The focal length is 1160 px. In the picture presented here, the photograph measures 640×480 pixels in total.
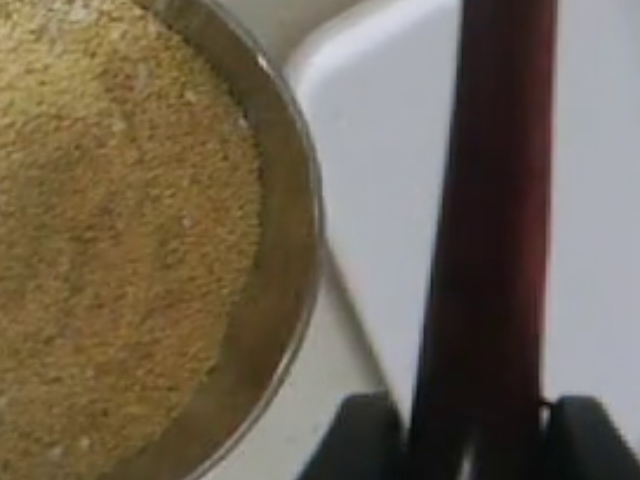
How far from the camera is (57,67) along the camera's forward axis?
0.293m

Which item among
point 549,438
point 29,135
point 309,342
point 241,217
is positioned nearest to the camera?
point 549,438

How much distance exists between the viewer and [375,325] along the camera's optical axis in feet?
1.327

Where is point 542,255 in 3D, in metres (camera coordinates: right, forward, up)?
(0.021, 0.110, -0.002)

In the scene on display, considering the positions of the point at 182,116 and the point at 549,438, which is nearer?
the point at 549,438

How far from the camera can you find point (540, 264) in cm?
11.0

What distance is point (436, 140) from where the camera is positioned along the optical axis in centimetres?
42.2

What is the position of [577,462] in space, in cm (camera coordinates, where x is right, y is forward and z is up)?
(2.2, 9.9, -1.9)

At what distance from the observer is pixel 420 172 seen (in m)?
0.419

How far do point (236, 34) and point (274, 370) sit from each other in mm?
89

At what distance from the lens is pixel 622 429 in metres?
0.498

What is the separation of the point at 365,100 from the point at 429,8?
4.4cm

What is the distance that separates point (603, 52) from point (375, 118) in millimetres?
125

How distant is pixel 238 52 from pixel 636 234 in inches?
9.92

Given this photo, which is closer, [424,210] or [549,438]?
[549,438]

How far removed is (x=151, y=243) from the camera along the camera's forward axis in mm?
322

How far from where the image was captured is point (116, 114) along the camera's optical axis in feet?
1.010

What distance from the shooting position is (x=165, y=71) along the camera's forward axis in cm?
30.9

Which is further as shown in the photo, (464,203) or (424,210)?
(424,210)

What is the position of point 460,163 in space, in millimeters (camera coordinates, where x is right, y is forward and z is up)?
(13, 109, 7)

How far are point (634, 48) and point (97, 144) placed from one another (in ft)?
0.869

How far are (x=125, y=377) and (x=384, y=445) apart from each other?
222 mm

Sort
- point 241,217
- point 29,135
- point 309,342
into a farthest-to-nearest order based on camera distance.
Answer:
1. point 309,342
2. point 241,217
3. point 29,135
